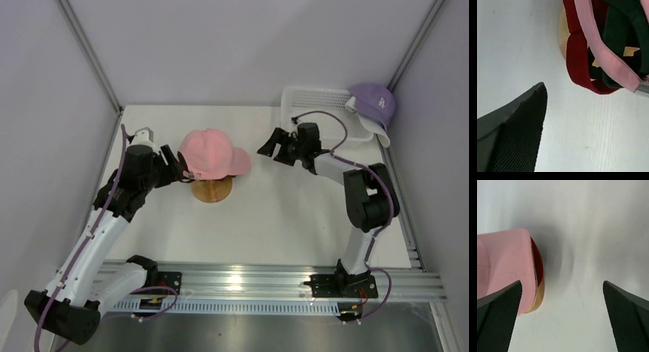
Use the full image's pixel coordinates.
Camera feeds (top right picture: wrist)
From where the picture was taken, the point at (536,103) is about 13.0 cm away.
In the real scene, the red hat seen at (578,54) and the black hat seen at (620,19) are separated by 4.5 cm, point to point.
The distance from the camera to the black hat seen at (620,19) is 17.2 cm.
